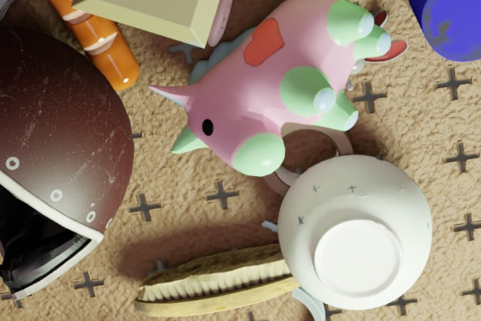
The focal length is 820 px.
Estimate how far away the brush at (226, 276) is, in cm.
86.4
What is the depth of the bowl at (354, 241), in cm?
78.9
